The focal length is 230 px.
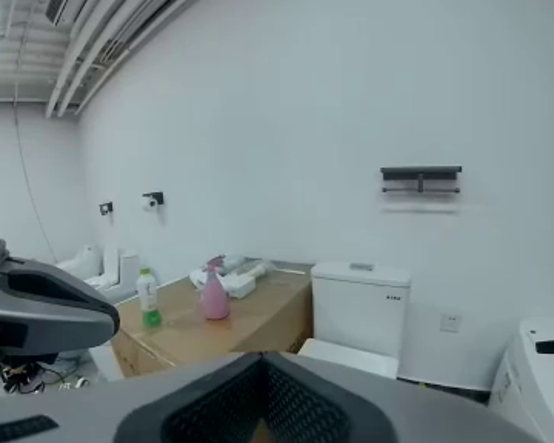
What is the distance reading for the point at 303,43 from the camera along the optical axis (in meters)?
1.006

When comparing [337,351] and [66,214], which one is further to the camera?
[66,214]

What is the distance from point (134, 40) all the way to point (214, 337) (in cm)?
247.8

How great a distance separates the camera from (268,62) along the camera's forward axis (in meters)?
1.117

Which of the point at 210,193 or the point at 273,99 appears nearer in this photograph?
the point at 273,99

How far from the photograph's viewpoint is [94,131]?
241.8 cm

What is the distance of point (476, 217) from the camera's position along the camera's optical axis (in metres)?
0.762

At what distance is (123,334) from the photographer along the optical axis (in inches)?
24.02

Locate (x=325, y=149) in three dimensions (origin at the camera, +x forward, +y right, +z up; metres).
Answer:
(1.043, 0.223, 0.330)

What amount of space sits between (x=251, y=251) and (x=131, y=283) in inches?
50.41

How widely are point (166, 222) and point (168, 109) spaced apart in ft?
2.886

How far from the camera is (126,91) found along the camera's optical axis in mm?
1884

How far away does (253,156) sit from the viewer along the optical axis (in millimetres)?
1248

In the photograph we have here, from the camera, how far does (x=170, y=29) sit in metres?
1.471

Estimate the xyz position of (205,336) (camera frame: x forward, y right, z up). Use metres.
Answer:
(0.612, -0.209, -0.336)

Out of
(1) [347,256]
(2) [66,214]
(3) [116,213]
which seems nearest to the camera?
(1) [347,256]

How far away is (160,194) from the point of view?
5.738 ft

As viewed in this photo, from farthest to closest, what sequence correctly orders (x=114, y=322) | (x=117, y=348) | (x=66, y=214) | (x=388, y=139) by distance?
(x=66, y=214)
(x=388, y=139)
(x=117, y=348)
(x=114, y=322)

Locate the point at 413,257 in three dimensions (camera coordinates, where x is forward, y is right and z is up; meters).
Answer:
(0.909, 0.582, -0.147)

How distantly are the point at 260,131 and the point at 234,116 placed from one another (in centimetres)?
21.6

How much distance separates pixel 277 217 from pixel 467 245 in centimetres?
88.3

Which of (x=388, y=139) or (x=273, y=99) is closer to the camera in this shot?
(x=388, y=139)

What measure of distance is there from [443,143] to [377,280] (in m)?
0.598
